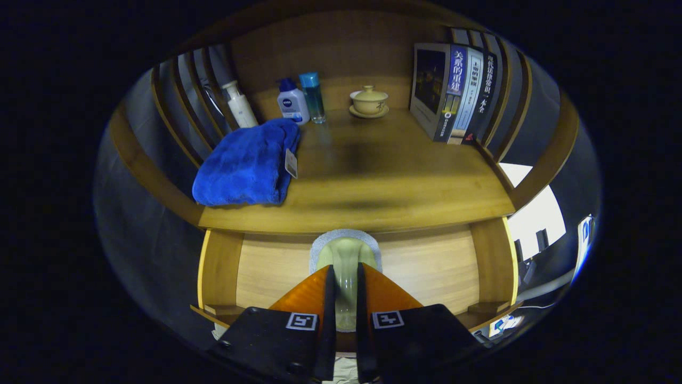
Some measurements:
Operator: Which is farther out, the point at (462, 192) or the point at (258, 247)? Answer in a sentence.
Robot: That's the point at (258, 247).
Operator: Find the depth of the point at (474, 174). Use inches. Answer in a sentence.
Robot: It's 8.9in away.
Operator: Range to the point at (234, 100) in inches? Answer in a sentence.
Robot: I'd estimate 9.6in.
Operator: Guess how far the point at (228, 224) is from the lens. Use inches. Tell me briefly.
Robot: Approximately 8.2in.
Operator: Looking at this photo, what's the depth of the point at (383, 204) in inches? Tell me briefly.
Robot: Roughly 8.3in.
